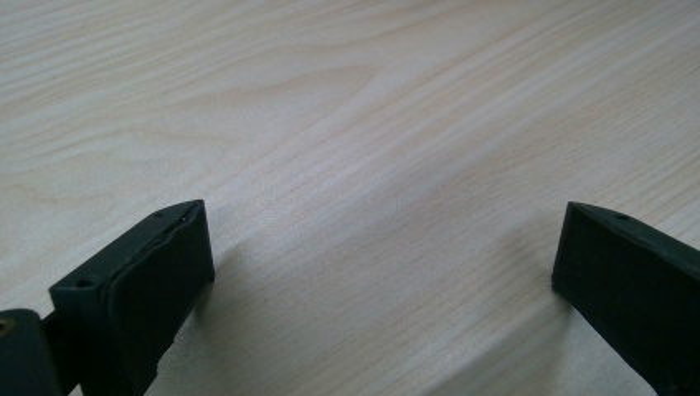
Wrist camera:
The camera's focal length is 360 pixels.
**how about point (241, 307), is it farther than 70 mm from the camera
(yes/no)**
Yes.

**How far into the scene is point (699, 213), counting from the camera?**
About 105 mm.

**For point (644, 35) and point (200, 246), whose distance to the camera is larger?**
Point (644, 35).

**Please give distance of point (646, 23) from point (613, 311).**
About 133 mm.

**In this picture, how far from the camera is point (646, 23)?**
About 140 mm.

